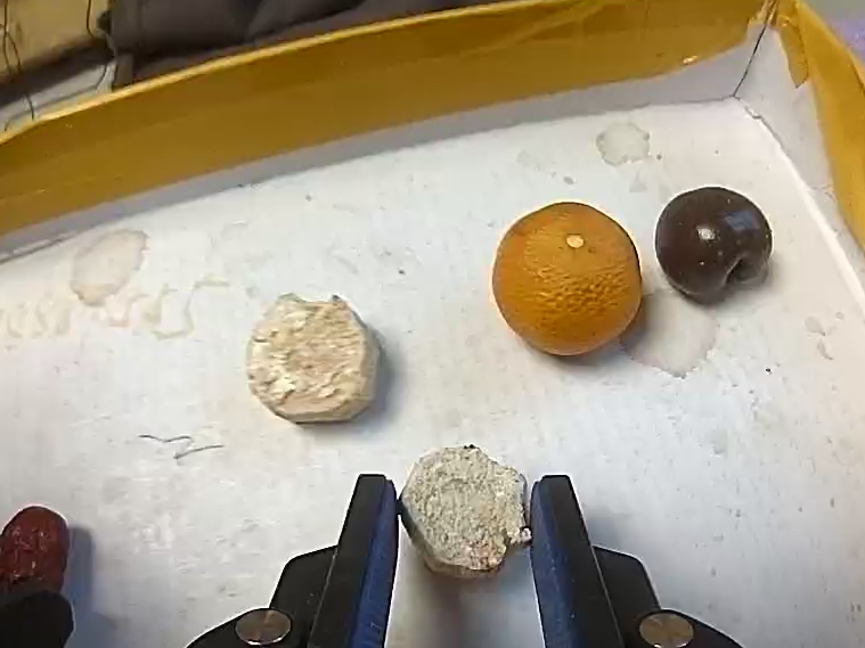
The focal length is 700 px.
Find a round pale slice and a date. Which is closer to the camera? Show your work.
Round pale slice: at (313, 357), depth ≈ 14.3 cm
Date: at (25, 547), depth ≈ 12.3 cm
Comparison: 12.3 < 14.3
Closer to the camera: date
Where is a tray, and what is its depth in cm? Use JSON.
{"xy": [279, 101], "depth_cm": 16.3}
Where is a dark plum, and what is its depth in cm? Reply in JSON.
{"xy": [711, 244], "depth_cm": 14.9}
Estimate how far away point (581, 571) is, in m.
0.091
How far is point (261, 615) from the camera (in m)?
0.079
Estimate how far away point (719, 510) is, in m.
0.137
